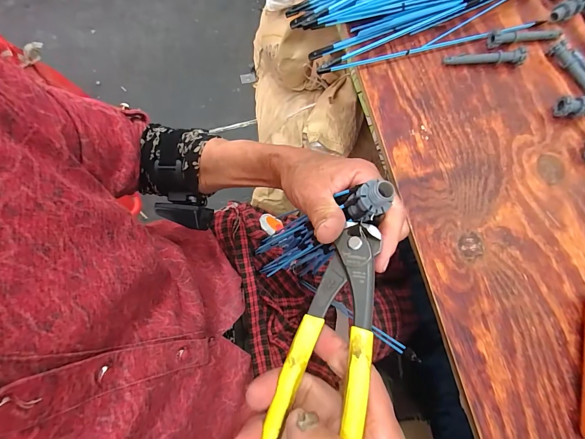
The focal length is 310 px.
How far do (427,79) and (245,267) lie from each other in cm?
36.4

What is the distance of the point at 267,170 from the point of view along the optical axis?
30.3cm

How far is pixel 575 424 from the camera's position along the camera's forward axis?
302 millimetres

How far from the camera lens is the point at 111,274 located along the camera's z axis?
22.7cm

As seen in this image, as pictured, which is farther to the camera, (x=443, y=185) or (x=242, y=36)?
(x=242, y=36)

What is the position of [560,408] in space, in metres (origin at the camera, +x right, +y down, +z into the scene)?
(0.267, 0.188, 0.304)

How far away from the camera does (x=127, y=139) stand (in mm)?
306

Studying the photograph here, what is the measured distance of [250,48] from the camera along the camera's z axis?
137.2 cm

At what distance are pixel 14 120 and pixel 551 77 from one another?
0.562 metres

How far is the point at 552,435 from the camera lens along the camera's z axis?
299 millimetres

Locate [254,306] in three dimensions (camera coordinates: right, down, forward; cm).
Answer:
(-5.7, 13.3, 47.0)

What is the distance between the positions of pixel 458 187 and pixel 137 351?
36.5 cm

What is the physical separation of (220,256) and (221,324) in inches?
3.94

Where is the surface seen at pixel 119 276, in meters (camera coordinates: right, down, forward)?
(-0.129, 0.042, 0.232)

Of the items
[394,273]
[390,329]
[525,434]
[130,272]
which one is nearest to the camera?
[130,272]

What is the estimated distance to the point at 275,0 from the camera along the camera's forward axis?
2.993ft

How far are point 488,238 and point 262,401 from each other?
30.5 cm

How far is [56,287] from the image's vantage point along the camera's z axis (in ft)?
0.605

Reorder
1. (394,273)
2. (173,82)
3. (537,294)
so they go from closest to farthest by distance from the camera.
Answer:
(537,294)
(394,273)
(173,82)

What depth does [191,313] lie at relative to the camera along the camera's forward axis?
0.330 m

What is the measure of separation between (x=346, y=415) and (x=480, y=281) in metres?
0.249

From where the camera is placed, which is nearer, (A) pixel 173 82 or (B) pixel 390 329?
(B) pixel 390 329

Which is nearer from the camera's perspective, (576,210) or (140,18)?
(576,210)
